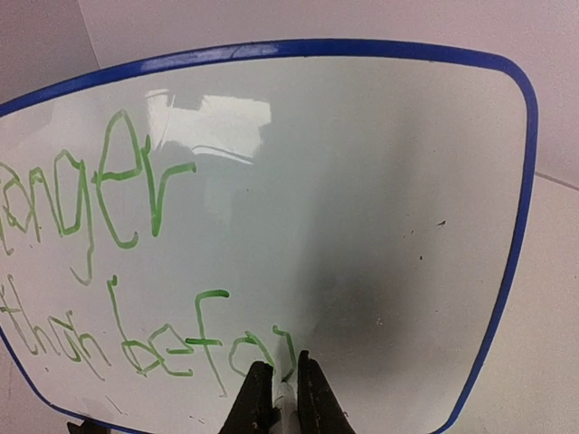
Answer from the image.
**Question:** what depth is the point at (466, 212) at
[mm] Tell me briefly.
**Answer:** Approximately 104 mm.

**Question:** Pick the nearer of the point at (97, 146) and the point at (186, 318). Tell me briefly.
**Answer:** That would be the point at (97, 146).

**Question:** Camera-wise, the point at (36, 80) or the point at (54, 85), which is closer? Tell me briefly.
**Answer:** The point at (54, 85), I think.

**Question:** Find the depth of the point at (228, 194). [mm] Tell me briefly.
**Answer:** About 107 mm.

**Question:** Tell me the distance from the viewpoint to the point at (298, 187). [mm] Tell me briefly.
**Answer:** The depth is 105 mm.

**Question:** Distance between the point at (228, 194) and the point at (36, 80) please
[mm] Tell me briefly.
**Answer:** That's roughly 662 mm.

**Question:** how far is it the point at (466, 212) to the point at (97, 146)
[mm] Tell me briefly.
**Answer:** approx 143 mm

